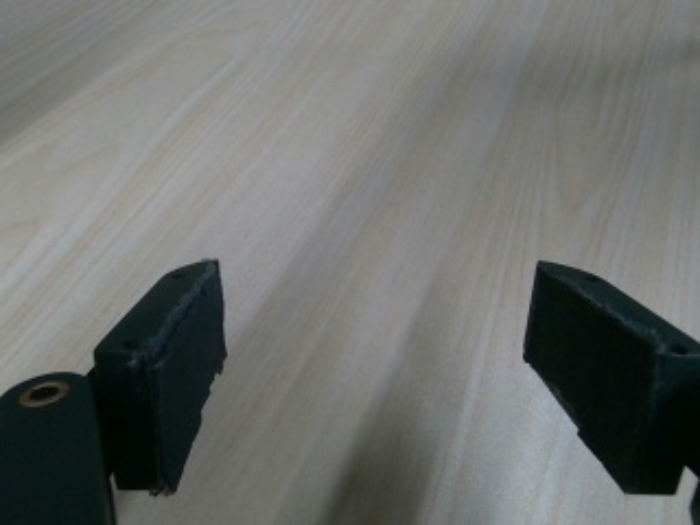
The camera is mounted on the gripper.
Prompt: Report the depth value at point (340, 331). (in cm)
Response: 14.8 centimeters

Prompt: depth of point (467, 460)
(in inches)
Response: 5.1 inches

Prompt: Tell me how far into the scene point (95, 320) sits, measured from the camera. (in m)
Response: 0.142 meters

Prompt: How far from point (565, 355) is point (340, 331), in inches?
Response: 2.9 inches

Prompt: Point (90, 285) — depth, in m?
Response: 0.148 meters

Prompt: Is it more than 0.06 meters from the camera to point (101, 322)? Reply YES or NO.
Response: YES

